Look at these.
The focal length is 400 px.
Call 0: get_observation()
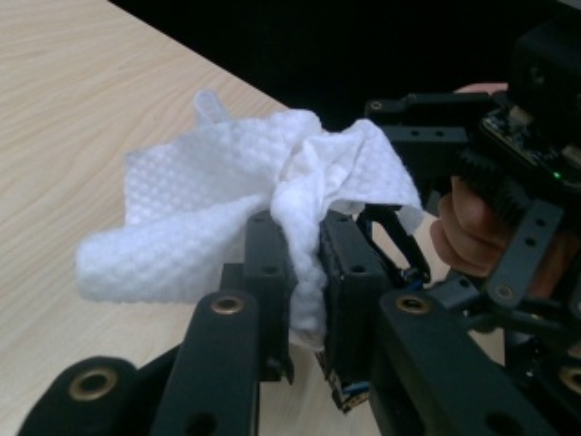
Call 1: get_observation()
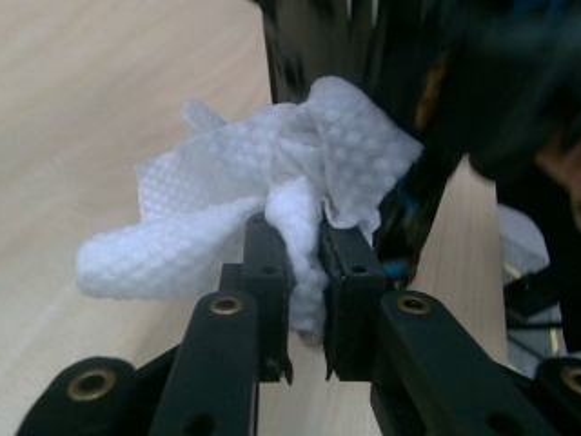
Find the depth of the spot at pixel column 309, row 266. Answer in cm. 9 centimeters
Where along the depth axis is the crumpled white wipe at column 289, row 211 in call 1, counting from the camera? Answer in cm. 9 centimeters
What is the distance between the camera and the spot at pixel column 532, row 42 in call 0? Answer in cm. 16 centimeters
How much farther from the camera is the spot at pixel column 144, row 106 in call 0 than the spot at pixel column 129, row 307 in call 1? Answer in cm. 19 centimeters
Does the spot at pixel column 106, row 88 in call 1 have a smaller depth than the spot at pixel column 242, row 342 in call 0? Nope
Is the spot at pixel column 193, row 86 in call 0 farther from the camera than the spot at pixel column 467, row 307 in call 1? Yep
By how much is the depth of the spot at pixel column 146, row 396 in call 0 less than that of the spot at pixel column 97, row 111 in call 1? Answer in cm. 16 centimeters
